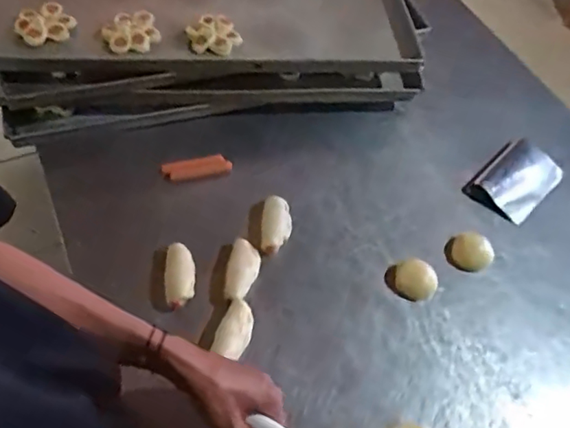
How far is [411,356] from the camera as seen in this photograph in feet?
2.340

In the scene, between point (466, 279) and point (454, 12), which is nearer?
point (466, 279)

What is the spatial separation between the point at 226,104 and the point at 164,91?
10.0 centimetres

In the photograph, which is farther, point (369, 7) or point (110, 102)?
point (369, 7)

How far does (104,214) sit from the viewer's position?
84.5cm

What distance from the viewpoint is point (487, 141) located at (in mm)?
943

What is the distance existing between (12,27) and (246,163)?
41.2cm

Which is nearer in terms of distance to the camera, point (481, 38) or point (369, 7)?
point (369, 7)

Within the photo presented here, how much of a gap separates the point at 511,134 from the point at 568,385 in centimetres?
43.2

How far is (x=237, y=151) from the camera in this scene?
887 mm

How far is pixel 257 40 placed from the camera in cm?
89.7

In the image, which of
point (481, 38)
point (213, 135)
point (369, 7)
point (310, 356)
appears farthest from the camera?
point (481, 38)

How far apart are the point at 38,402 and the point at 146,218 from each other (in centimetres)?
52.9

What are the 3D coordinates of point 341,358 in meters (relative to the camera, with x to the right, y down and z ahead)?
(0.073, 0.188, 0.699)

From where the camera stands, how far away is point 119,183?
2.818 ft

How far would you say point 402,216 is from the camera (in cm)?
84.5

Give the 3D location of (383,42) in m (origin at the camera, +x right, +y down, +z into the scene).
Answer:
(0.161, -0.281, 0.897)

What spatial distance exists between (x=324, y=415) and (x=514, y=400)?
24.9 cm

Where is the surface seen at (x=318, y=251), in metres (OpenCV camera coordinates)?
(0.049, 0.055, 0.785)

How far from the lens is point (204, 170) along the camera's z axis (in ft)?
2.706

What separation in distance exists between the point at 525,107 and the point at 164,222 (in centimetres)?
66.7

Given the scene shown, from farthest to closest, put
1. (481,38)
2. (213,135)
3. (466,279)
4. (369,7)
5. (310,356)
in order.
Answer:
(481,38) → (369,7) → (213,135) → (466,279) → (310,356)

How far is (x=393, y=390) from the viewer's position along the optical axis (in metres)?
0.682
